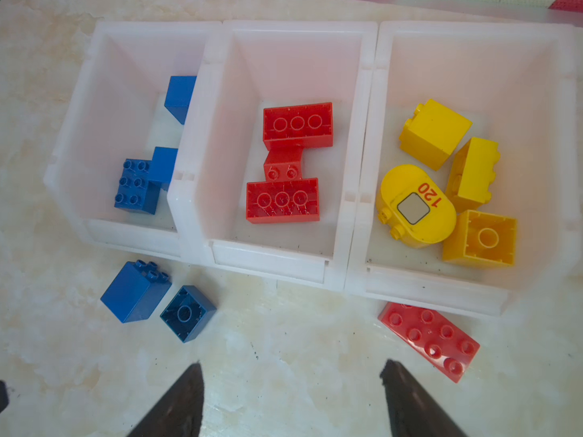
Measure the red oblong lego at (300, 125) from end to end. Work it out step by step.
Physical size ≈ 6.4 cm
Endpoints: (263, 128), (332, 124)
Apparent size = √((332 − 263)² + (128 − 124)²) = 69 px
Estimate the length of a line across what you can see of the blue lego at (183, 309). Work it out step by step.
Physical size ≈ 3.7 cm
Endpoints: (172, 300), (203, 326)
Apparent size = √((203 − 172)² + (326 − 300)²) = 40 px
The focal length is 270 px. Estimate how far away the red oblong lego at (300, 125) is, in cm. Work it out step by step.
Distance from the camera = focal length × physical size / apparent size = 270 × 6.4 / 69 = 25.0 cm
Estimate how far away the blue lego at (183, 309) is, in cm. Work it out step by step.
Distance from the camera = focal length × physical size / apparent size = 270 × 3.7 / 40 = 25.0 cm
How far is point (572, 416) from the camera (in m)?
0.195
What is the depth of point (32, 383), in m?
0.260
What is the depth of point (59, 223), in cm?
29.4
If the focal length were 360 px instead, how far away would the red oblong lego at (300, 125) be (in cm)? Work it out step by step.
Distance from the camera = focal length × physical size / apparent size = 360 × 6.4 / 69 = 33.4 cm
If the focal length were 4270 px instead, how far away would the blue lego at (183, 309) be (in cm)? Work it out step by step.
Distance from the camera = focal length × physical size / apparent size = 4270 × 3.7 / 40 = 395.0 cm
